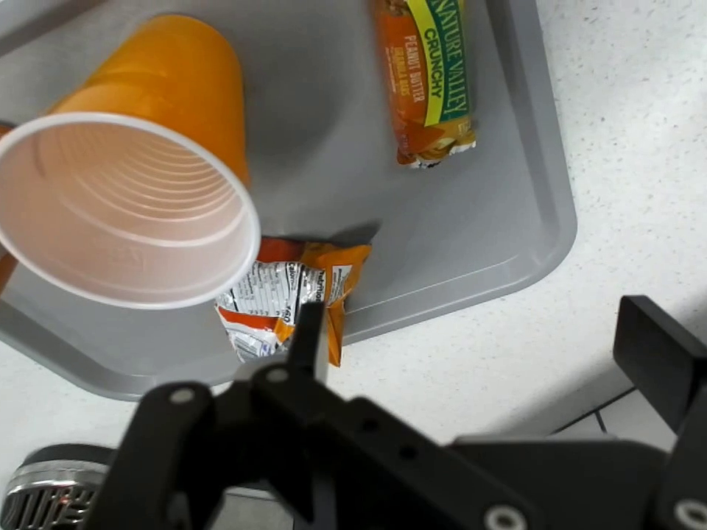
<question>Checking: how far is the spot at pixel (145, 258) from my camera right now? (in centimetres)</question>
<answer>About 23.9 cm.</answer>
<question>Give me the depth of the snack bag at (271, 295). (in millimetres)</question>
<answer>About 350 mm.</answer>
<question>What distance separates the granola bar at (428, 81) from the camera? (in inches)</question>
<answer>About 10.1 in.</answer>
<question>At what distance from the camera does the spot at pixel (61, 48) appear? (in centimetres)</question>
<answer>About 26.7 cm.</answer>
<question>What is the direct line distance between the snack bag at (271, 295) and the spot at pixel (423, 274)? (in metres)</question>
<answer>About 0.119 m.</answer>
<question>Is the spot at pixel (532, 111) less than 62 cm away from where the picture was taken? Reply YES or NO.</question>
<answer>YES.</answer>
